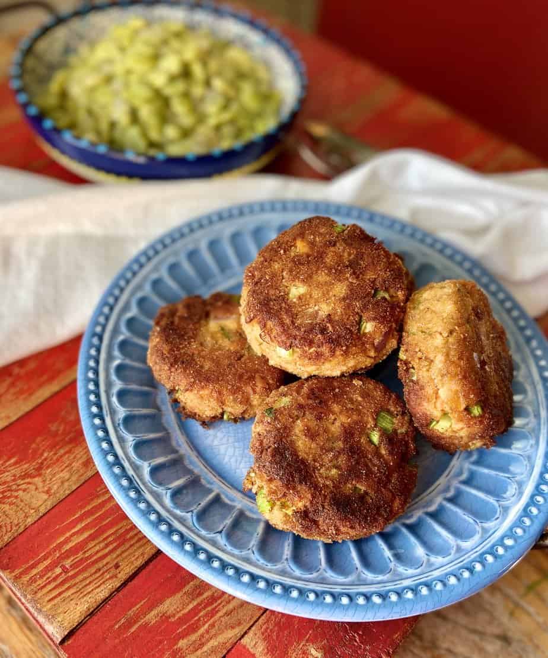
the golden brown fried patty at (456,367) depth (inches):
16.3
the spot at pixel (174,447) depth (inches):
17.6
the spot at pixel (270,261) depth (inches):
17.5
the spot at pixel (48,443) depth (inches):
18.0
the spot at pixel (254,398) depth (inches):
17.3
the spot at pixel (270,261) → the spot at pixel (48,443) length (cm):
13.4
